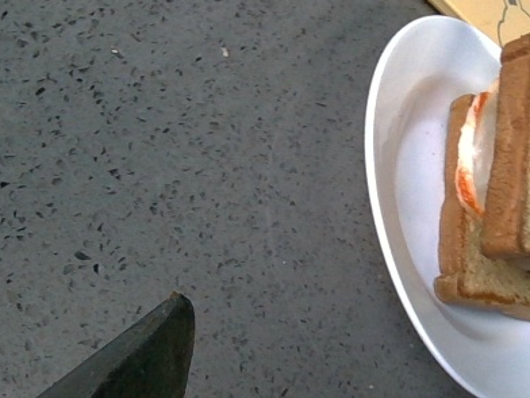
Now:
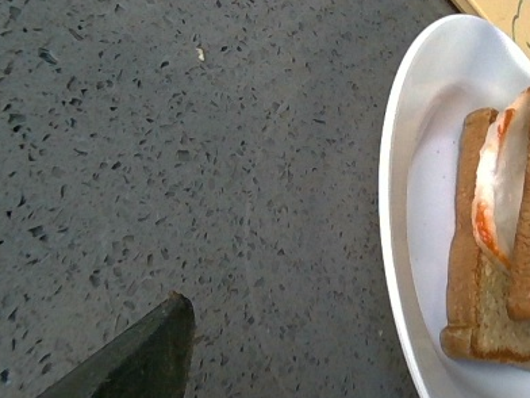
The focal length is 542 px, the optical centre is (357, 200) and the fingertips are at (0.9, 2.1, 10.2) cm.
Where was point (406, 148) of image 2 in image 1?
[392, 124]
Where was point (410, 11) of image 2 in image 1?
[398, 18]
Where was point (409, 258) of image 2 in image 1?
[399, 215]
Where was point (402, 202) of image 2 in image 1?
[389, 168]
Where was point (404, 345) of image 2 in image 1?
[395, 280]
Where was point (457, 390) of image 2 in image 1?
[450, 325]
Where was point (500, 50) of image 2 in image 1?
[477, 45]
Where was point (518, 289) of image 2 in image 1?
[489, 230]
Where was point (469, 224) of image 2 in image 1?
[454, 189]
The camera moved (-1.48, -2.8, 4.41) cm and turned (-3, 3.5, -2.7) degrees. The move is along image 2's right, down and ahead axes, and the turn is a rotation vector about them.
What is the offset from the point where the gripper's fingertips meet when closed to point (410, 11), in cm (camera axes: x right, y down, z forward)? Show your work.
In image 1: (398, 18)
Lens distortion: small
With the camera's turn undone = (398, 18) rotated by (3, -3.5, 2.7) degrees = (375, -12)
Shift in x = 375 - 410 = -35 px
Pixels from centre = 375 - 357 = 18 px
Depth = (focal length * move right - pixels from centre * move ahead) / shift = (542 * (-1.48) - 18 * 4.41) / (-35) = (-802.16 - 79.38) / (-35) = -881.54 / (-35) = 25.2 cm
Right of the camera = (x - centre x) * depth / focal length = (410 - 357) * 25.2 / 542 = 2.5 cm
Down from the camera = (y - centre y) * depth / focal length = (11 - 200) * 25.2 / 542 = -8.8 cm
From the fingertips = (right, down, depth) - fingertips = (2.5, -8.8, 25.2) - (0.9, 2.1, 10.2) = (1.6, -10.9, 15.0) cm
Would closing now pinch that exact spot? no
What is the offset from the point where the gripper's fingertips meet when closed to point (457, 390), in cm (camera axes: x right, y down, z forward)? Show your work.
In image 1: (450, 325)
Lens distortion: small
With the camera's turn undone = (450, 325) rotated by (3, -3.5, 2.7) degrees = (410, 298)
Shift in y = 298 - 390 = -92 px
Pixels from centre = 298 - 200 = 98 px
Depth = (focal length * move down - pixels from centre * move ahead) / shift = (542 * (-2.8) - 98 * 4.41) / (-92) = (-1517.6 - 432.18) / (-92) = -1949.78 / (-92) = 21.2 cm
Right of the camera = (x - centre x) * depth / focal length = (457 - 357) * 21.2 / 542 = 3.9 cm
Down from the camera = (y - centre y) * depth / focal length = (390 - 200) * 21.2 / 542 = 7.4 cm
From the fingertips = (right, down, depth) - fingertips = (3.9, 7.4, 21.2) - (0.9, 2.1, 10.2) = (3.0, 5.3, 11.0) cm
Would closing now pinch that exact spot? no
